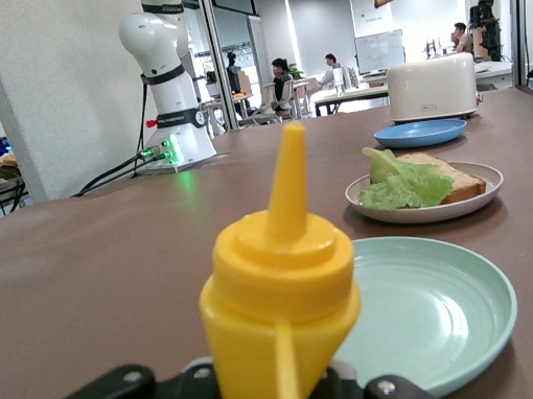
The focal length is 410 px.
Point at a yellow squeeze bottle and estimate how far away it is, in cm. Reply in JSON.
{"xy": [280, 299], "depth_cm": 9.4}
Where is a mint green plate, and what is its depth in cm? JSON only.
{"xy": [436, 321], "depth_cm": 28.5}
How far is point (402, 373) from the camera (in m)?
0.243
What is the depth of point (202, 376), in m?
0.117
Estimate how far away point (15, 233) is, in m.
0.744
